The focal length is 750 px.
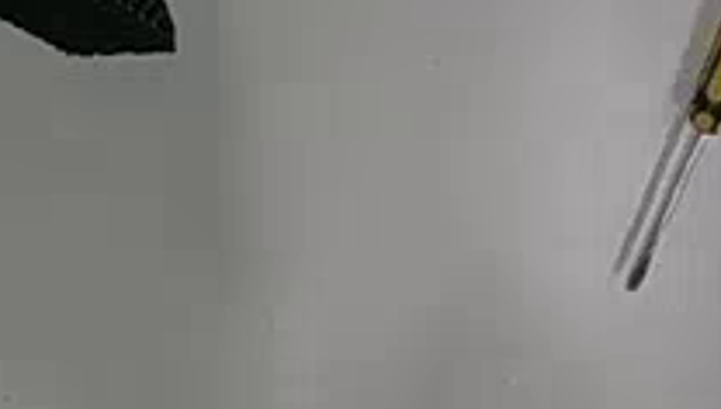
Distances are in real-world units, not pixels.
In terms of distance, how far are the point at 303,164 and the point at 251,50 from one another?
0.05 m

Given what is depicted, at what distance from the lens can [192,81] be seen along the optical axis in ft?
0.89

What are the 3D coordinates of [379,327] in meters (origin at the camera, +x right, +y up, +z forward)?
(0.010, -0.061, 0.369)

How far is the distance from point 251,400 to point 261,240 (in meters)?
0.10

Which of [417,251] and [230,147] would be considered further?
[417,251]

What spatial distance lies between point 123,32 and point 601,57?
0.19 metres

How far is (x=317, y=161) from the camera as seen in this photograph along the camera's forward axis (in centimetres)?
30.2

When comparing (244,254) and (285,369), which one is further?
(285,369)

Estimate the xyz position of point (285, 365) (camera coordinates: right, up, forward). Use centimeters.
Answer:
(-3.6, -8.0, 37.1)

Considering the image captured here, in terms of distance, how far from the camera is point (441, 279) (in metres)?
0.36

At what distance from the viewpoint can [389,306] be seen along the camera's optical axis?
36.1 cm

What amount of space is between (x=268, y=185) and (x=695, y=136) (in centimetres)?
19.1

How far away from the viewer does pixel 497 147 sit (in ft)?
1.04

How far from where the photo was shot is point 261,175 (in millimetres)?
300

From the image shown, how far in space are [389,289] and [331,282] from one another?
2.9 cm

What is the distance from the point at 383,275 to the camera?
1.140ft

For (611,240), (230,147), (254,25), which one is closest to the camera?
(254,25)

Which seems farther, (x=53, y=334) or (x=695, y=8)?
(x=53, y=334)

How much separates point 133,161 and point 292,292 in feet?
0.31

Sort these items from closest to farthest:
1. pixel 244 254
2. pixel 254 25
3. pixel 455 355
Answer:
pixel 254 25
pixel 244 254
pixel 455 355

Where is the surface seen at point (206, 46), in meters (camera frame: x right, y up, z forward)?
(-0.050, 0.052, 0.264)

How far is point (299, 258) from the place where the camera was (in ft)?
1.08

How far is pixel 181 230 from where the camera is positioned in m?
0.31
